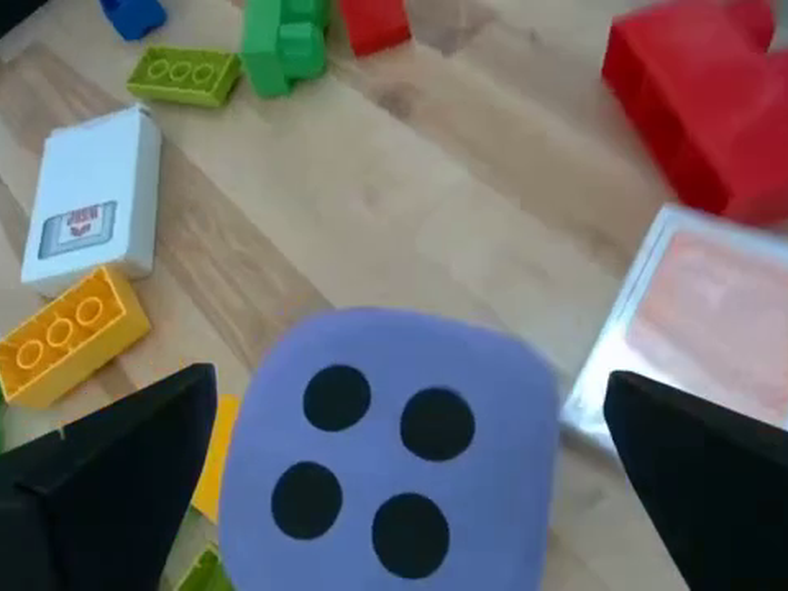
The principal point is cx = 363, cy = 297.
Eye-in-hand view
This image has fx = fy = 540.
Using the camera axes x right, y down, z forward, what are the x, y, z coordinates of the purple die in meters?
(0.005, 0.044, 0.122)
